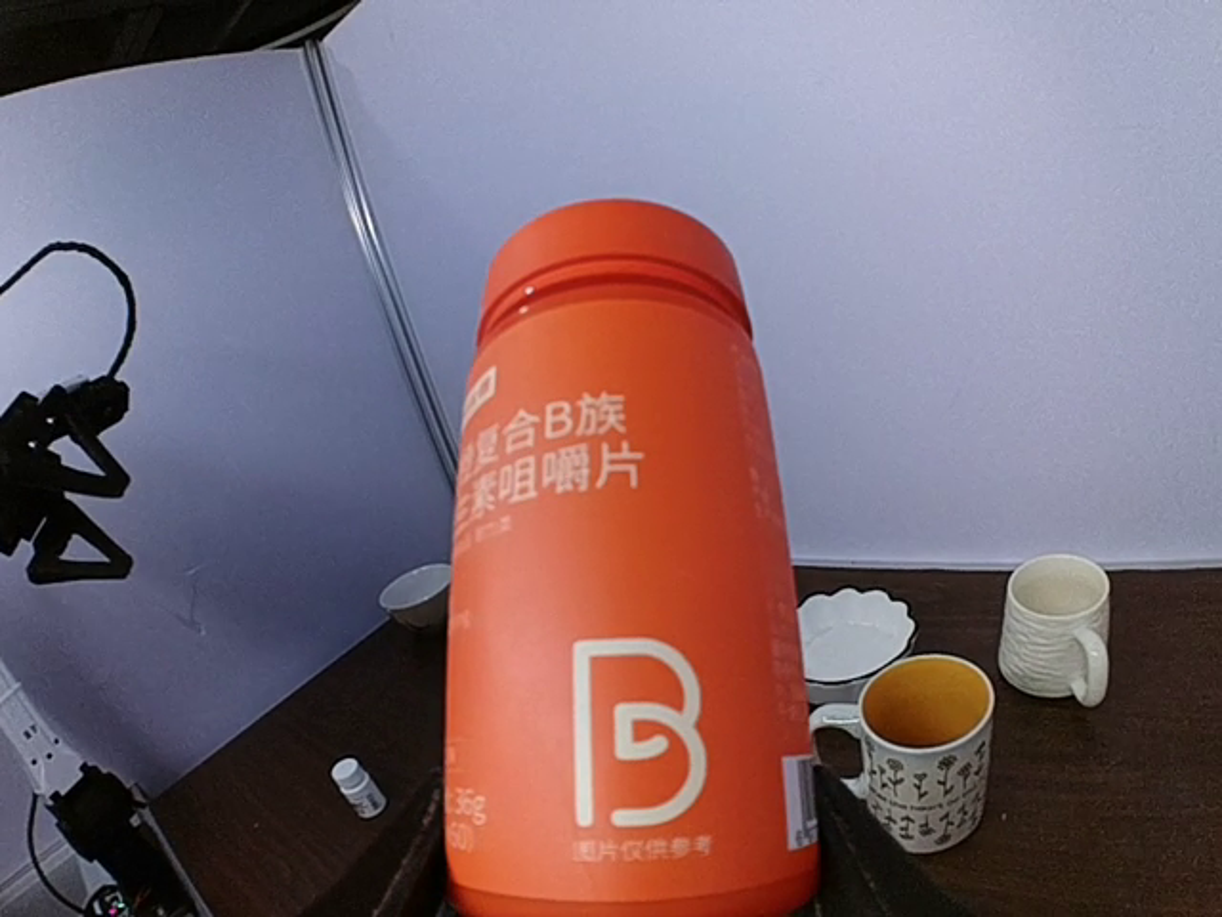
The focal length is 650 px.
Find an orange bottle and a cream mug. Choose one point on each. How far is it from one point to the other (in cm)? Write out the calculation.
Orange bottle: at (631, 744), depth ≈ 6.4 cm
Cream mug: at (919, 721), depth ≈ 38.4 cm
Gap across the image ≈ 25.3 cm
Depth gap = 38.4 − 6.4 = 32.0 cm
Straight-line distance = √(gap across the image² + depth gap²) = √(25.3² + 32.0²) = 40.8 cm
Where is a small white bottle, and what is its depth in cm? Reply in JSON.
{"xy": [358, 788], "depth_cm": 52.5}
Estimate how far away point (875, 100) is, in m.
0.53
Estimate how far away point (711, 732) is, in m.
0.07
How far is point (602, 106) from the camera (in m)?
0.69
